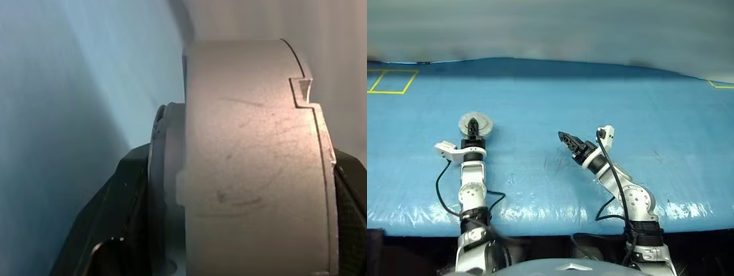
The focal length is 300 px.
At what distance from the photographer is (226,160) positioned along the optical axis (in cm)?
6.5

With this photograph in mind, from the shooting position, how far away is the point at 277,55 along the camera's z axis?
0.081 metres

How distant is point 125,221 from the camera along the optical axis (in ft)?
0.206

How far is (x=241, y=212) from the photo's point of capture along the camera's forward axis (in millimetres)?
61

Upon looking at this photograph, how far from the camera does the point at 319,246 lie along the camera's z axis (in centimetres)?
6.1

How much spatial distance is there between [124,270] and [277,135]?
0.142ft

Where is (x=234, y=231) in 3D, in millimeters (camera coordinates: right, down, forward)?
(10, 19, 61)

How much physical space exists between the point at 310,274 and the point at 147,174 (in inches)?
1.67

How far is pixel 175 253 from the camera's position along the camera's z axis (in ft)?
0.247

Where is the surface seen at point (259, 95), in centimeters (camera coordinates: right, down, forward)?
(1.9, -1.0, 7.2)

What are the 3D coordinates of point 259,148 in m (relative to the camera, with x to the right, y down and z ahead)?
(0.017, 0.002, 0.065)

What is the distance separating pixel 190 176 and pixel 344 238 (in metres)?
0.038

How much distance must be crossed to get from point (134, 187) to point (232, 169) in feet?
0.076

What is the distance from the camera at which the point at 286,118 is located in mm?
68

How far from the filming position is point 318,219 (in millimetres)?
61

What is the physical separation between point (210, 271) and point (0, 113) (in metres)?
0.078

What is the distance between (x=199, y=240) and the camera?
0.204 feet

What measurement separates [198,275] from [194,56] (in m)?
0.054
